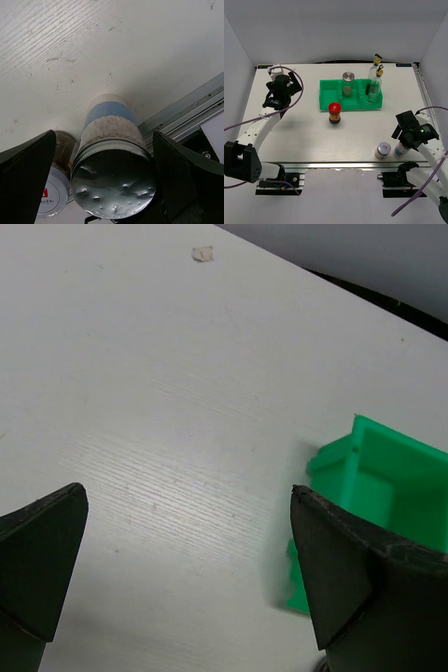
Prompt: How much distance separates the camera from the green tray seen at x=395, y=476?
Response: Somewhere near 41 cm.

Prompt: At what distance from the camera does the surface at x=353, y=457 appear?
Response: Its depth is about 33 cm.

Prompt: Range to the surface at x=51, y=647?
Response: Approximately 29 cm.

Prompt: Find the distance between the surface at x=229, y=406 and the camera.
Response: Depth: 40 cm.

